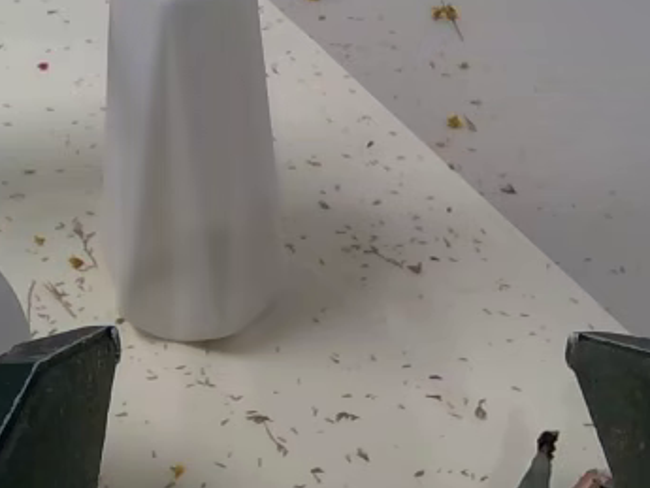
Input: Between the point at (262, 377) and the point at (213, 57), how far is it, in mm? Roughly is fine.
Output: 129 mm
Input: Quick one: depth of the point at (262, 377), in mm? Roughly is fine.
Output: 296 mm
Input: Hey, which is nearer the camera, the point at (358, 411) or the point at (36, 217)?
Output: the point at (358, 411)
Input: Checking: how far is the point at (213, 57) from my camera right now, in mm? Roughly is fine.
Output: 233 mm
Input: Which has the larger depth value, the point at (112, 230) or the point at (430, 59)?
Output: the point at (430, 59)
